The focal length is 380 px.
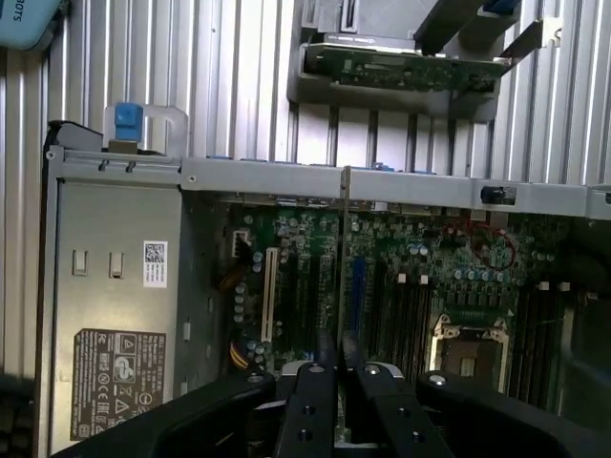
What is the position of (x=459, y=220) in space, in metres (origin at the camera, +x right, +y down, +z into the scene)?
(0.148, -0.012, 0.358)

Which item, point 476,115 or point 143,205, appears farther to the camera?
point 476,115

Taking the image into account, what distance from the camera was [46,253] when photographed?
0.651 ft

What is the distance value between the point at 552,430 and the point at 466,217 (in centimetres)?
29.6

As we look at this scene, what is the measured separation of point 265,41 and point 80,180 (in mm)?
243

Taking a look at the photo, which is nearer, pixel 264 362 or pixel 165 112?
pixel 165 112

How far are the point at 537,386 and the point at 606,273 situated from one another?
130mm

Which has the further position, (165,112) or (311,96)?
(311,96)

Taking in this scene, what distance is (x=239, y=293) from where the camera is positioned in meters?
0.354

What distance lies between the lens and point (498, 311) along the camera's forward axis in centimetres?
36.5

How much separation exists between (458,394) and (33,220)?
40.4 cm

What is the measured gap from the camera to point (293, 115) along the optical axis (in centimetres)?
36.9

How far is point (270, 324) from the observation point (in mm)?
349

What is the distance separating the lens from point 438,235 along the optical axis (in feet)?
1.175

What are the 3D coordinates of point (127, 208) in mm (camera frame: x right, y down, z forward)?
(-96, -14, 203)

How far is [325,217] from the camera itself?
356mm

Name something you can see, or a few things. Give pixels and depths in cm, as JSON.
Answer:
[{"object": "ram", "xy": [399, 320], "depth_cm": 36.1}]

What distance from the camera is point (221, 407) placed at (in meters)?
0.089
